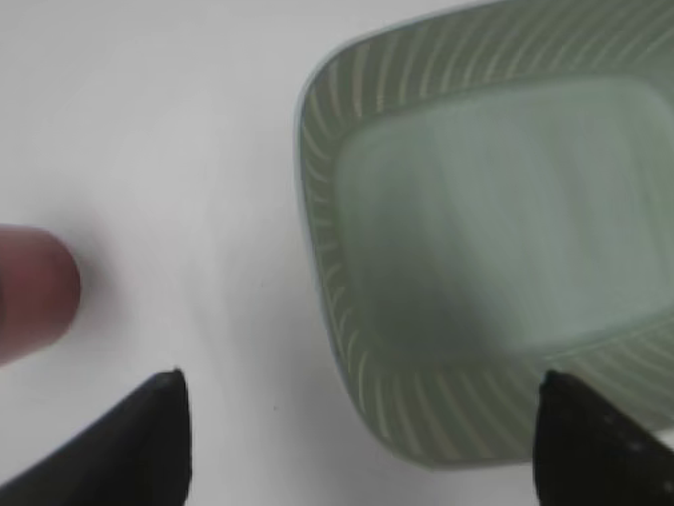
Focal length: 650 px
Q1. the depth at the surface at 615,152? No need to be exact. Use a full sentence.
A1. The range from the camera to the surface at 615,152 is 0.31 m.

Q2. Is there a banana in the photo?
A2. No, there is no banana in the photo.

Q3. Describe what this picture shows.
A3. An empty grey-green container with ribbed sides sits on a white surface, with part of a reddish rounded object at the left and dark gripper fingers at the bottom.

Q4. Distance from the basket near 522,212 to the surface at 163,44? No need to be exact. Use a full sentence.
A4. The straight-line distance between the surface at 163,44 and the basket near 522,212 is 0.19 m.

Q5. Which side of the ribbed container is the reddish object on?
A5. To its left

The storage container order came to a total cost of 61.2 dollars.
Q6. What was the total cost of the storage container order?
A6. The total cost was 61.2 dollars.

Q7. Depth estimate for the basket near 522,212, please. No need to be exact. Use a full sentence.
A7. The basket near 522,212 has a depth from the camera of 0.31 m.

